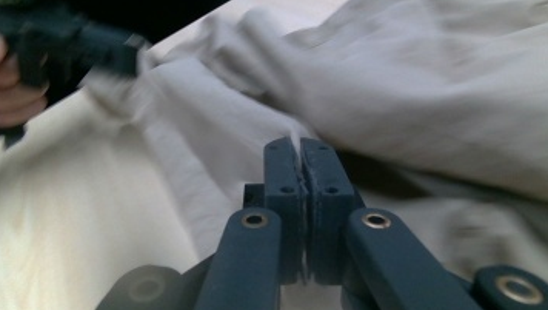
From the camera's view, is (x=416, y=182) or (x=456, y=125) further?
(x=416, y=182)

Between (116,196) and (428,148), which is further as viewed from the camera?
(116,196)

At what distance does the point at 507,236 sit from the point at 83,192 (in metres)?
0.27

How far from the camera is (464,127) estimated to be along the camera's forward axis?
0.14 metres

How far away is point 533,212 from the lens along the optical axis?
14.5 cm

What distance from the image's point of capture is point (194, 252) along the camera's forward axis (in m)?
0.19

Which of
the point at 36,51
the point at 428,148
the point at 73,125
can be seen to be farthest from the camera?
the point at 73,125

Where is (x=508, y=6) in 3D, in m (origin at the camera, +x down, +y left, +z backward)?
(-0.088, -0.140, -0.199)

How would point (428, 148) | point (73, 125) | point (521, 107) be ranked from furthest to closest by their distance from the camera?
point (73, 125), point (428, 148), point (521, 107)

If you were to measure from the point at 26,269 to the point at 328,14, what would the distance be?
327 mm

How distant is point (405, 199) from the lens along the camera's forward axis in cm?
17.6

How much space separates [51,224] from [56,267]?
4.2cm

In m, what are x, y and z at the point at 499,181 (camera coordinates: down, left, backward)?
(0.011, -0.097, -0.146)

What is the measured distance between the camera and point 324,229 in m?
0.08

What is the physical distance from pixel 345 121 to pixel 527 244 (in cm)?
8.8

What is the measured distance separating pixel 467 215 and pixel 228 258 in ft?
0.44

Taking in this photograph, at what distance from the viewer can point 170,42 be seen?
0.40 meters

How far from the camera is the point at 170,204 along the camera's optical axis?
0.727 ft

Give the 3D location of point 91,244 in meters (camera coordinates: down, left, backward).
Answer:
(0.059, 0.120, -0.218)

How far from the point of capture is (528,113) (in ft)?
0.38

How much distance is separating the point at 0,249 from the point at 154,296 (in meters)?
0.26

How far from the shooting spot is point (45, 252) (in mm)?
225

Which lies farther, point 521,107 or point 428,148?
point 428,148
